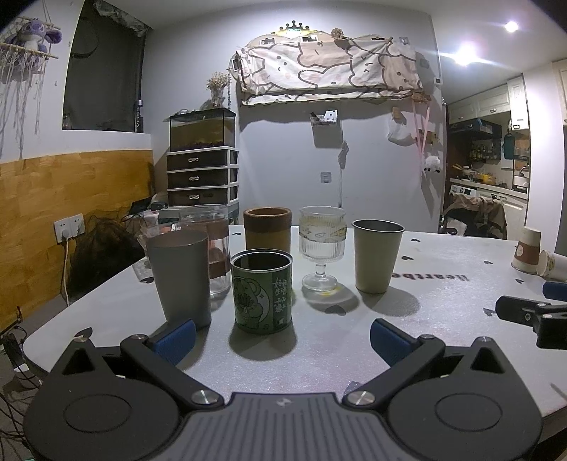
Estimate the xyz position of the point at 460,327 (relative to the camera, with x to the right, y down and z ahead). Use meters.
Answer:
(0.240, 0.093, 0.292)

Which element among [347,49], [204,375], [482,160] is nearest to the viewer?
[204,375]

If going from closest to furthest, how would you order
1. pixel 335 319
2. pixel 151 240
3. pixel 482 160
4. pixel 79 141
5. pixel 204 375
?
pixel 204 375
pixel 151 240
pixel 335 319
pixel 79 141
pixel 482 160

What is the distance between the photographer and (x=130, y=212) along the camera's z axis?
1228 millimetres

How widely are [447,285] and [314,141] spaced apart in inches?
42.56

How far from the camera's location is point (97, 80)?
2.871ft

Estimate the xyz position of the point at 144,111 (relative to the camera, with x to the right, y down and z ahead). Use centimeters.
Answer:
(-85.7, -91.6, 129.3)

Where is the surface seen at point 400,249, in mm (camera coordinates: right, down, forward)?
(287, -22, 603)

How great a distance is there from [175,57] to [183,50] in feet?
0.214

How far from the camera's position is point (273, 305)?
0.973ft

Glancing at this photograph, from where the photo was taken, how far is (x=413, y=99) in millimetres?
1063

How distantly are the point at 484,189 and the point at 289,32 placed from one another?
7.838 ft

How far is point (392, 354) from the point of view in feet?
0.367

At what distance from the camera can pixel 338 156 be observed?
127.5 cm

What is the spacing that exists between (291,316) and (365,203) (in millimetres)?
1149

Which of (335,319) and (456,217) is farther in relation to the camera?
(456,217)

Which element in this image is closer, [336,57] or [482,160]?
[336,57]

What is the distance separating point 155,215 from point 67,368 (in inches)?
49.13

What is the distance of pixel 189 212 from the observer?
37.7 centimetres

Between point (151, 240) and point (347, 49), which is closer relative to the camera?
point (151, 240)

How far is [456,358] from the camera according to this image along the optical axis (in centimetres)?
7.7

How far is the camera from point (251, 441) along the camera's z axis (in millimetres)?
47

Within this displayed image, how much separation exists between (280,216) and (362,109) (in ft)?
3.737
